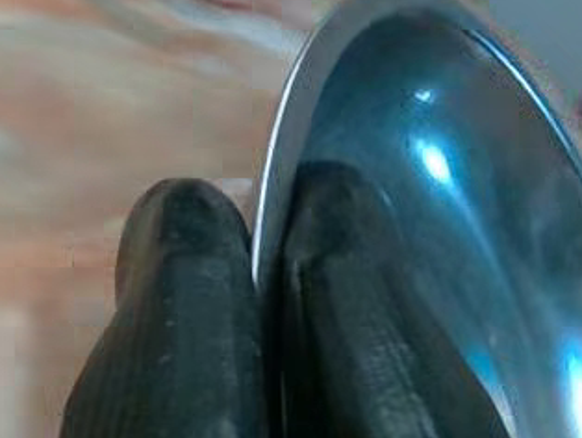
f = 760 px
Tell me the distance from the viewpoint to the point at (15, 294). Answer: 19.9 cm
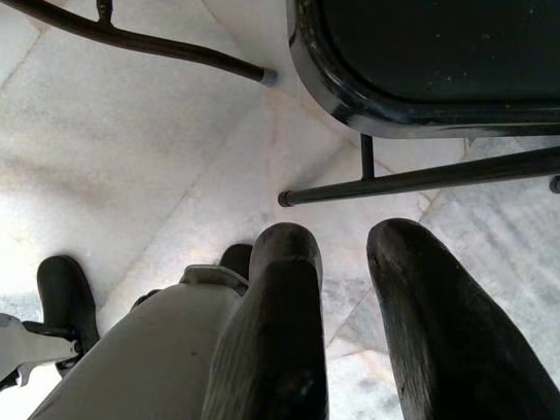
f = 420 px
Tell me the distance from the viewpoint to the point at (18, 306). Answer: 63.3 cm
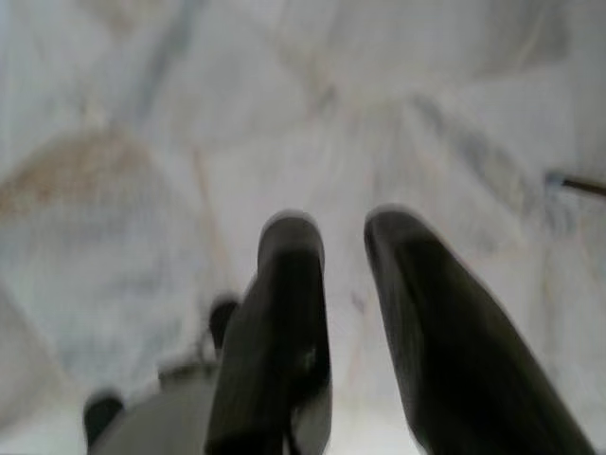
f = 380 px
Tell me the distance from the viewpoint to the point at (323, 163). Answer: 67.5 cm
